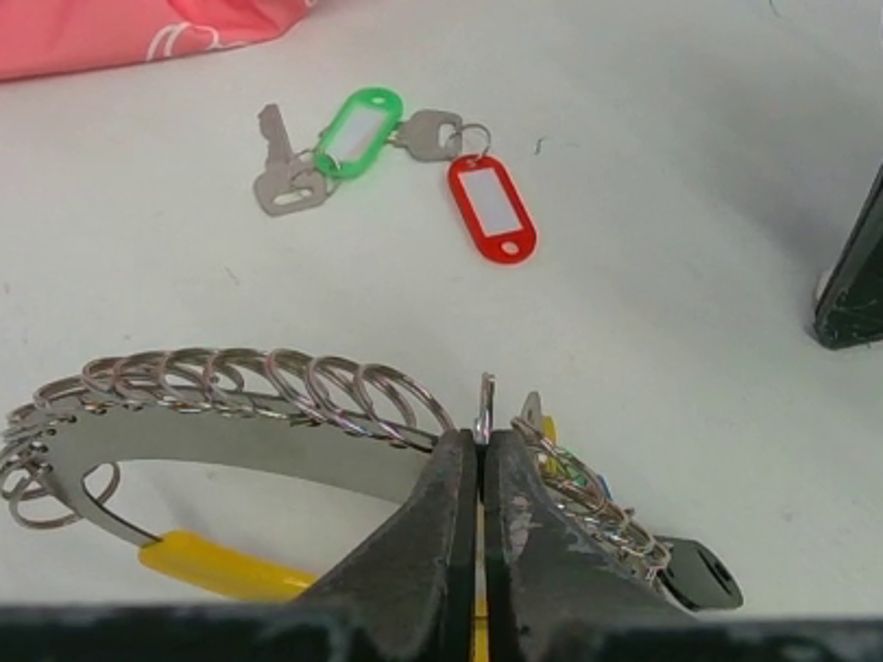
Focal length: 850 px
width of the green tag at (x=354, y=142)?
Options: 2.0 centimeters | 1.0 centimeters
2.0 centimeters
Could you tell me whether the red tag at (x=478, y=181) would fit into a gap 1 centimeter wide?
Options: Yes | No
No
